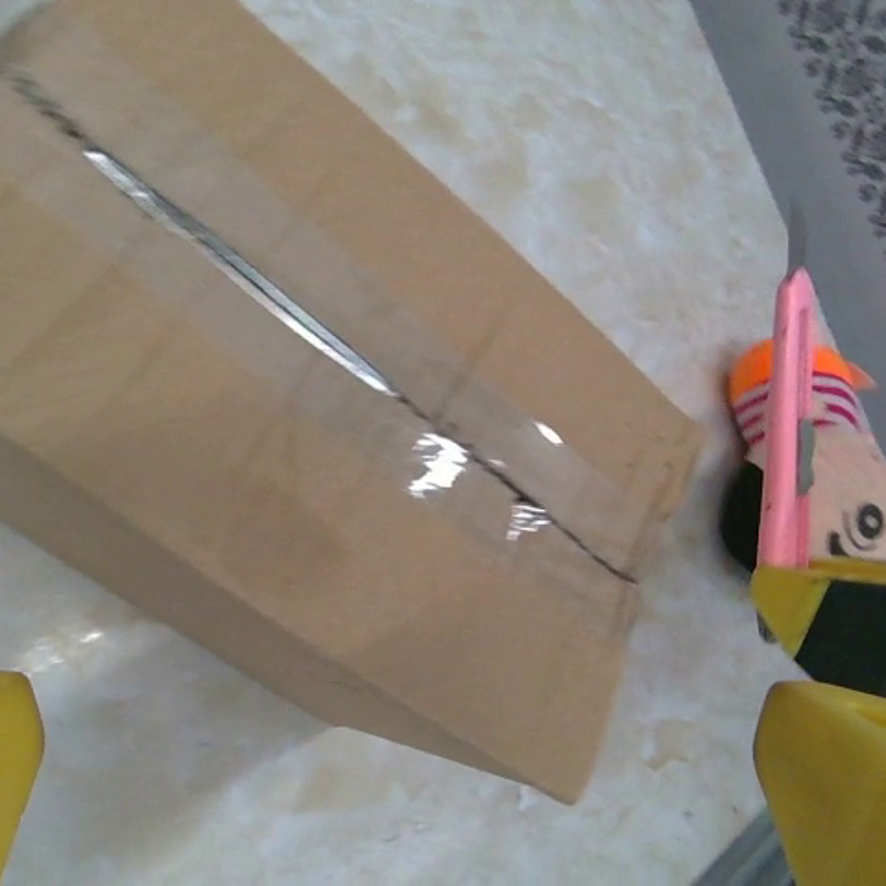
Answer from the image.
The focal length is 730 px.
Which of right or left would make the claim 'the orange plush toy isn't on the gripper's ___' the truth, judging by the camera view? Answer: Left
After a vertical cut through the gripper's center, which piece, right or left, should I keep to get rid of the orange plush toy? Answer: Left
